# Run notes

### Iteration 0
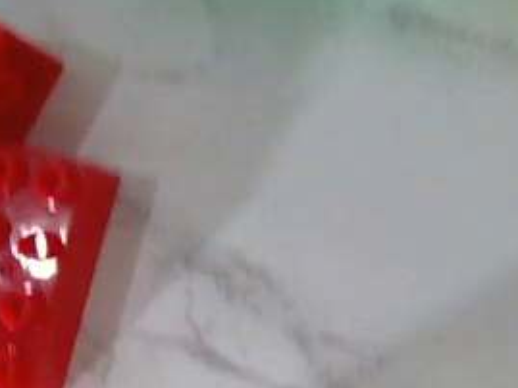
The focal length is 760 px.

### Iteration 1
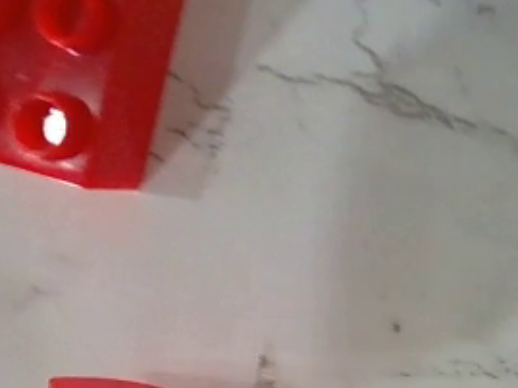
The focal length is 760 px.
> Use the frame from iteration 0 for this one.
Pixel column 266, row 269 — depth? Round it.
I'd say 8 inches.
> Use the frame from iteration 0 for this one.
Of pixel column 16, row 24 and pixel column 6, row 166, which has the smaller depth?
Pretty sure it's pixel column 6, row 166.
